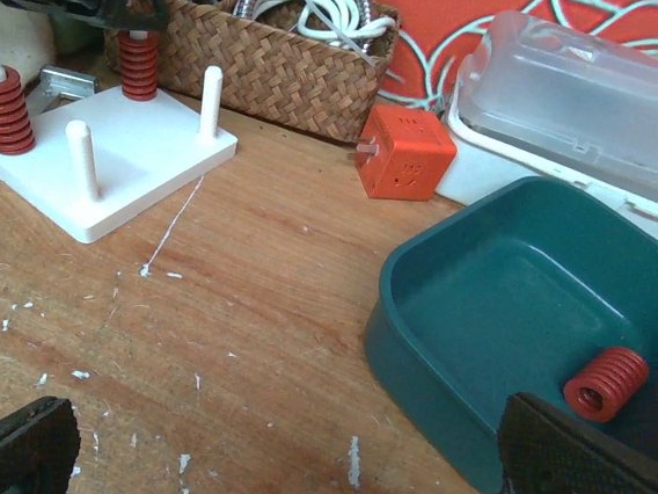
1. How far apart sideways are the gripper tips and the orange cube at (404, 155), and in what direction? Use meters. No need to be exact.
0.09 m right.
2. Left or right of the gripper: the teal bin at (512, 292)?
Right.
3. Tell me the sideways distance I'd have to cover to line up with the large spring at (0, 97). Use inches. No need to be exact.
7 in left.
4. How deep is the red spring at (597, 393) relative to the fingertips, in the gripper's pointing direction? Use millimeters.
151 mm.
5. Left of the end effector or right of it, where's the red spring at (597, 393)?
Right.
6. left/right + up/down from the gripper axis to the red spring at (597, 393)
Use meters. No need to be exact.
0.20 m right; 0.13 m down.
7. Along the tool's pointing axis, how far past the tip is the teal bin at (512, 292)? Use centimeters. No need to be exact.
24 cm.
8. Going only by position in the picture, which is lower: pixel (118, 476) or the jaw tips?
Pixel (118, 476).
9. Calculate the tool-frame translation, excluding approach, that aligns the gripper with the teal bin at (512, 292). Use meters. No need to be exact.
0.17 m right; 0.11 m down.
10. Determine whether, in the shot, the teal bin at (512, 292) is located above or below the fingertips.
Above.
